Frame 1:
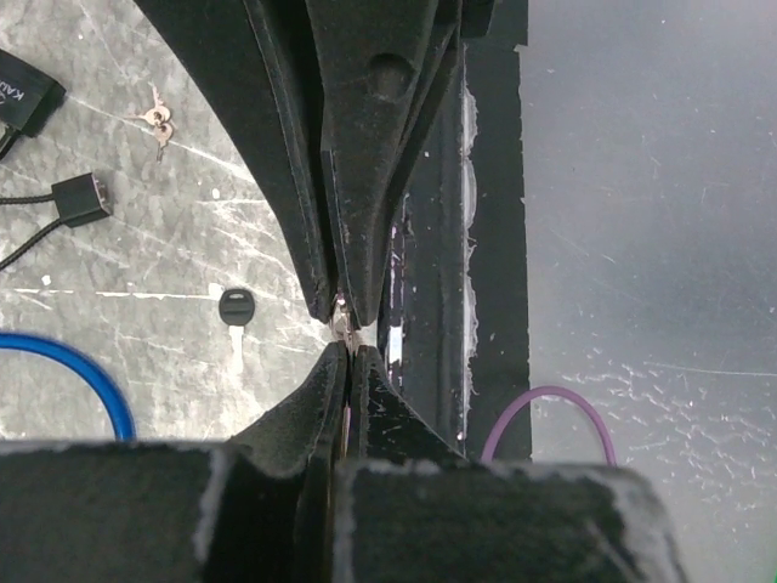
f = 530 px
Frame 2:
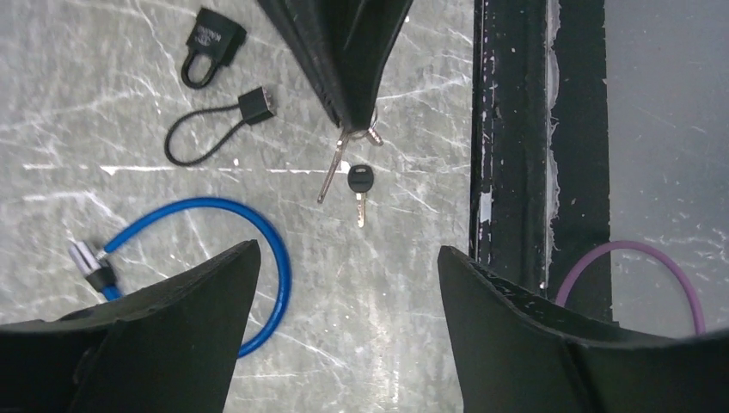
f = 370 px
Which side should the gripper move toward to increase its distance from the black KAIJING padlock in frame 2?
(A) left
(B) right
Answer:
(B) right
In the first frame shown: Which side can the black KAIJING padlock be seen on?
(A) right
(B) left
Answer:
(B) left
